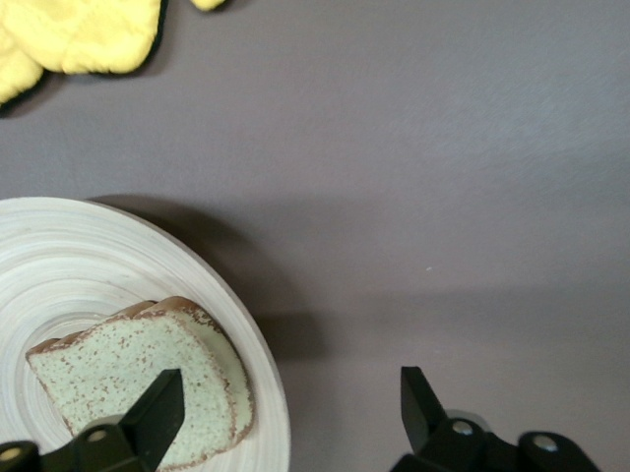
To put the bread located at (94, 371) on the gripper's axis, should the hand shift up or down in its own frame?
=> down
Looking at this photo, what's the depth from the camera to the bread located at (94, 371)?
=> 24.0 centimeters
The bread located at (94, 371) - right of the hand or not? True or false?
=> false
